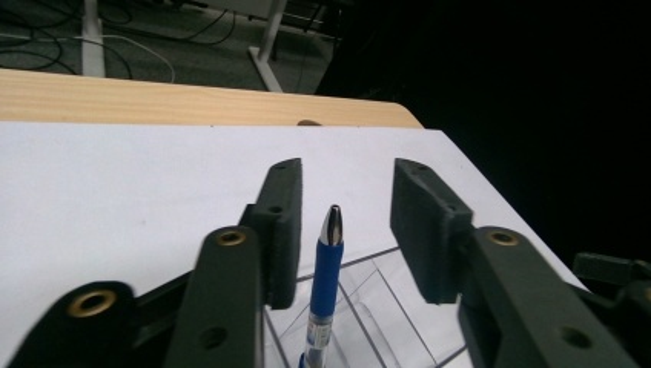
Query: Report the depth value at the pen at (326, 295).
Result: 14.1 centimeters
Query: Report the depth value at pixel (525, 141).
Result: 87.2 centimeters
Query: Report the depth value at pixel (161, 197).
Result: 26.4 centimeters
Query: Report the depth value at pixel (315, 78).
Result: 185.1 centimeters
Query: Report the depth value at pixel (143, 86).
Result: 36.8 centimeters
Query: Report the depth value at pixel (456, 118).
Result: 105.3 centimeters
